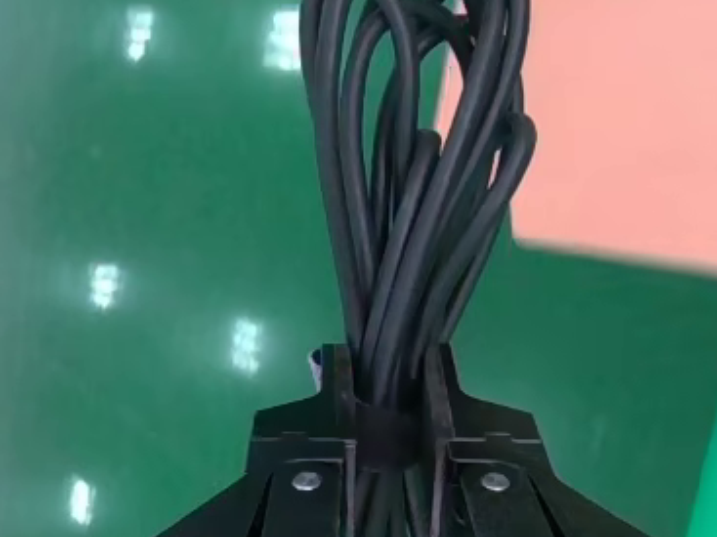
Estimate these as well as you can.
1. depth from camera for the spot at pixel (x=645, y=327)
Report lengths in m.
Close to 0.458 m.
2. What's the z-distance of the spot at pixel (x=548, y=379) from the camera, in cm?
Maybe 50.0 cm.
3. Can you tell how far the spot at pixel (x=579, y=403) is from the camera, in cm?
That's 48.4 cm.
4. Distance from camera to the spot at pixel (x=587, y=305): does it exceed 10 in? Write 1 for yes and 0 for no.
1
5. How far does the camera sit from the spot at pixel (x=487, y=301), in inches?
Close to 20.9 in.
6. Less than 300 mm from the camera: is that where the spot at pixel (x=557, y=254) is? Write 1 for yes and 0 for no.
0
